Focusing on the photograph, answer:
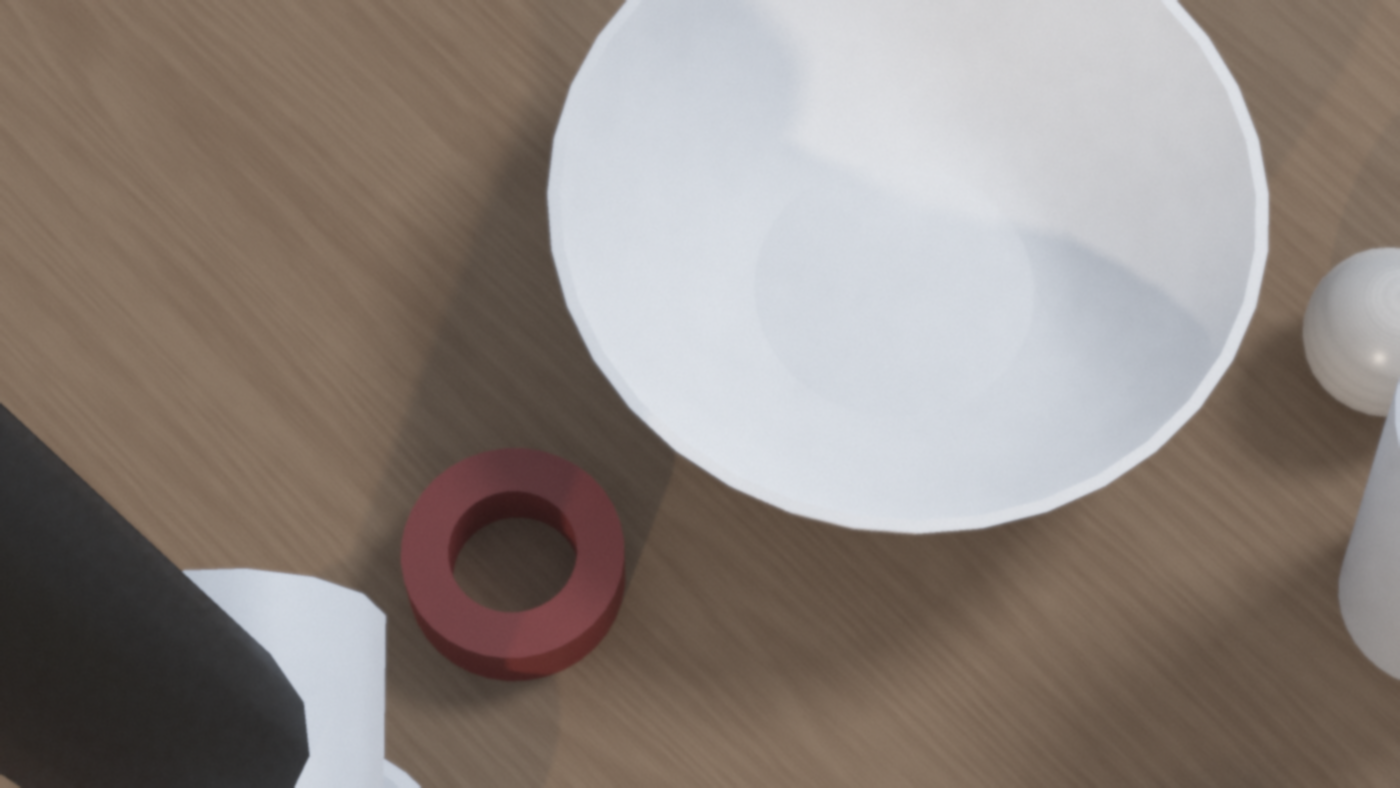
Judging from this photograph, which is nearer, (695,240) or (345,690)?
(345,690)

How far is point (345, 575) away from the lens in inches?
30.20

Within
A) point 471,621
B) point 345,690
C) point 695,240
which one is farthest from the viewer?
point 695,240

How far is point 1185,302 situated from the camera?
763mm

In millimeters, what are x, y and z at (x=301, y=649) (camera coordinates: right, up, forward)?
(-77, -49, 588)

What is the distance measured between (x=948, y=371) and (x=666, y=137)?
95mm

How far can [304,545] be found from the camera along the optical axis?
770mm

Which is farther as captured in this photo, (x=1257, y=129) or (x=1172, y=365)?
(x=1257, y=129)

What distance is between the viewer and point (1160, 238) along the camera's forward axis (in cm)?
77.9

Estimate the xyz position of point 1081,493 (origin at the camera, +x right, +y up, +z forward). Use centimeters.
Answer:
(9.0, -2.3, 71.4)

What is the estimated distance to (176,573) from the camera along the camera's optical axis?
0.531m

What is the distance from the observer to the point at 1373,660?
758 millimetres

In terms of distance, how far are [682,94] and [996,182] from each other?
8.8cm

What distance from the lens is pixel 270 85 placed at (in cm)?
82.2

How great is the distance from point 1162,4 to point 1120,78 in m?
0.027

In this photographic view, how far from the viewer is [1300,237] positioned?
2.643ft

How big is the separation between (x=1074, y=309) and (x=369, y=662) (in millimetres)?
259
